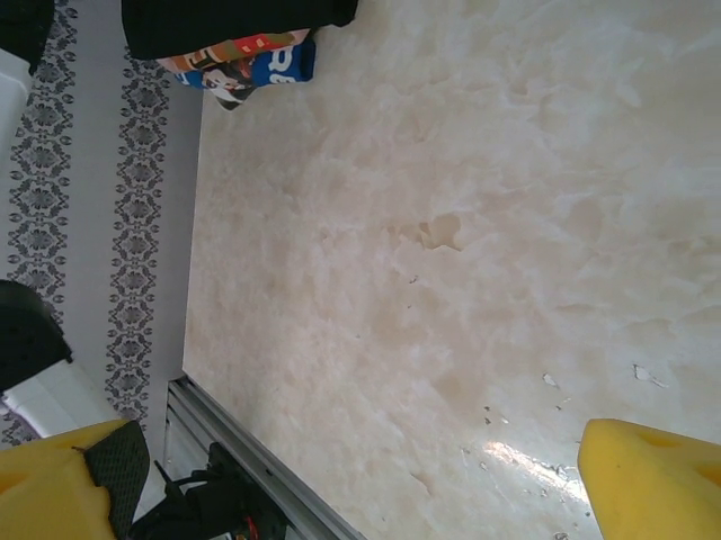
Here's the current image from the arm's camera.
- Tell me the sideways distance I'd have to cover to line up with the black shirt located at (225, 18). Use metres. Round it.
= 0.12 left
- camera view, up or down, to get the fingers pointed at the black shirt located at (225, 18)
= up
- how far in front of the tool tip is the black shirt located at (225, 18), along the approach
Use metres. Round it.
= 0.40
